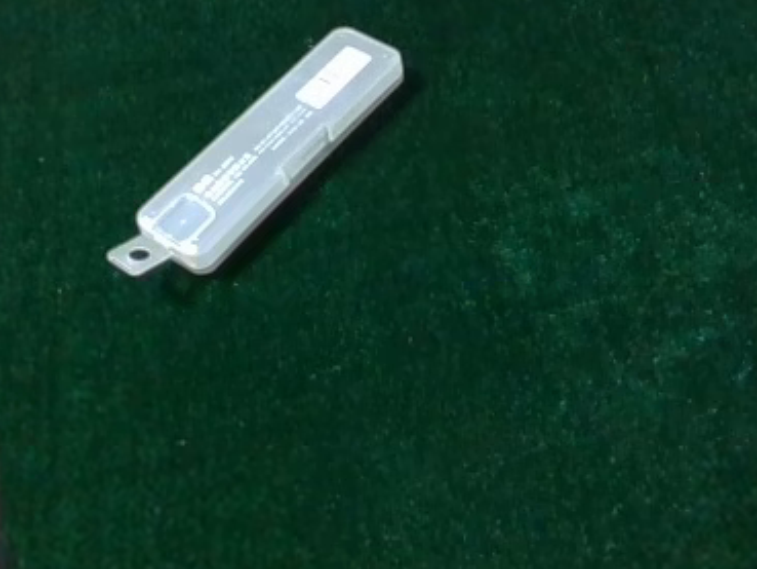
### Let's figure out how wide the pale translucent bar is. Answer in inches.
1.5 in

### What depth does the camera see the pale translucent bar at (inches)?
19.5 in

